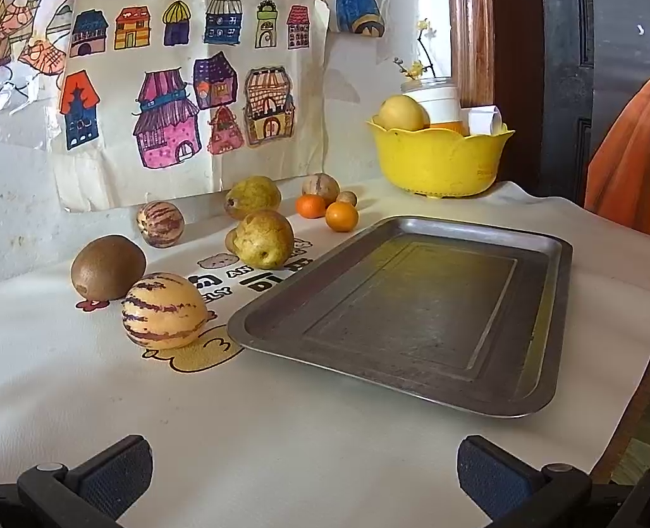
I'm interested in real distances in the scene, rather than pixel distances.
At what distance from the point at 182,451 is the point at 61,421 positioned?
0.266ft

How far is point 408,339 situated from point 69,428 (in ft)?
0.717

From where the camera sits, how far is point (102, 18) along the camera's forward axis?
410 mm

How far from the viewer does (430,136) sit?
0.577m

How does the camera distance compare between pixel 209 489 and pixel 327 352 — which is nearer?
pixel 209 489

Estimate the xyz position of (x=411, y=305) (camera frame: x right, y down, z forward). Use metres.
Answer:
(0.065, 0.031, 0.354)

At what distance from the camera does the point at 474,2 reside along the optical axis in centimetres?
64.7

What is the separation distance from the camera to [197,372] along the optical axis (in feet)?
0.904

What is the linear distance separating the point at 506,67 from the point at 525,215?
0.981 feet

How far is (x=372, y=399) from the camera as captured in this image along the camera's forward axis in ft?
0.822

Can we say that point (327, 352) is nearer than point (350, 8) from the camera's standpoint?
Yes

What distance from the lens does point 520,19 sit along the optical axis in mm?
713

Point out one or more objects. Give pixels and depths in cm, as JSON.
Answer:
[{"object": "brown kiwi-like fruit", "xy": [108, 268], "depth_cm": 35.4}, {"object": "small striped melon", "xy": [160, 224], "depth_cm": 46.9}, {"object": "yellow-green pear", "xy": [263, 238], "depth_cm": 39.3}, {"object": "large striped melon", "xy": [164, 311], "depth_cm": 27.5}, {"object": "empty metal tray", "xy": [533, 308], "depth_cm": 33.8}, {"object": "yellow bowl", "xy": [439, 159], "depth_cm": 59.7}]

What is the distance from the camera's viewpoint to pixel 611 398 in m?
0.238

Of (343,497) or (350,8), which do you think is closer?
(343,497)

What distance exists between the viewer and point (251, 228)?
1.306 ft

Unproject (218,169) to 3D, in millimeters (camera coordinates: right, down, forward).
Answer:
(-128, -117, 559)

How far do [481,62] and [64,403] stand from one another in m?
0.725
